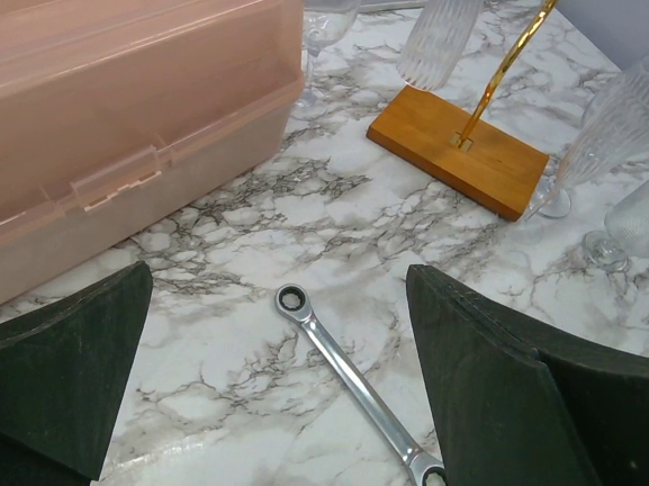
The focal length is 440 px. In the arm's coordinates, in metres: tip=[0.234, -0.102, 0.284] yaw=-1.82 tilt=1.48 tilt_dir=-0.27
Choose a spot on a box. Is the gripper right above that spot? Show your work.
Box: pixel (115, 80)
Spot straight below the gripper: (243, 424)
Error right in the picture ≈ -0.110 m
Error up in the picture ≈ 0.184 m
Picture right, in the arm's axes = (cos(yaw), sin(yaw)) = (cos(-1.82), sin(-1.82)) = (-0.247, -0.969)
Picture up, in the arm's axes = (-sin(yaw), cos(yaw)) = (0.969, -0.247)
Move = error right · picture right + error up · picture up = -0.110 · (-0.247, -0.969) + 0.184 · (0.969, -0.247) = (0.205, 0.061) m
Goal = tip + move = (0.234, -0.102) + (0.205, 0.061) = (0.439, -0.041) m
Length of the move = √(0.205² + 0.061²) = 0.214 m
Lined up (within 0.02 m)? 0.214 ≥ 0.02, so no
